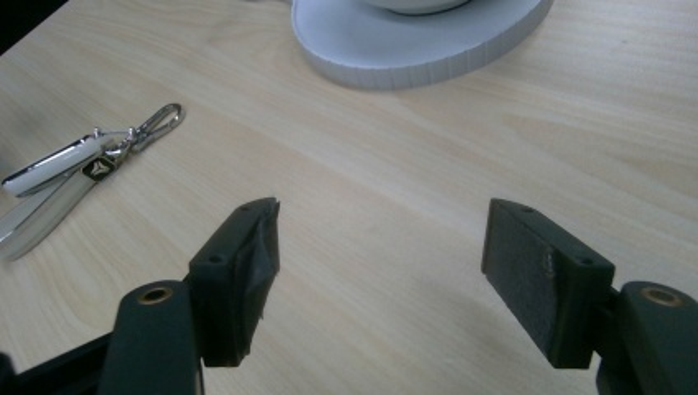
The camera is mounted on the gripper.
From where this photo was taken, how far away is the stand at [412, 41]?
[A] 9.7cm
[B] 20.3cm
B
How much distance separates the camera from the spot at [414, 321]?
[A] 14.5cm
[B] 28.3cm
A
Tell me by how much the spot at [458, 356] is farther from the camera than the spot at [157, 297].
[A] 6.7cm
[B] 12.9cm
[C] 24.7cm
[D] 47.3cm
A
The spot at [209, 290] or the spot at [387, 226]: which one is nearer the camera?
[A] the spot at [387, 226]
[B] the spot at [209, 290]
B
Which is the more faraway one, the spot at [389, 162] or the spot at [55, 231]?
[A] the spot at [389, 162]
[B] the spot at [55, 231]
B
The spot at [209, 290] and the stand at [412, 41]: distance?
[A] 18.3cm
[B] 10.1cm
A
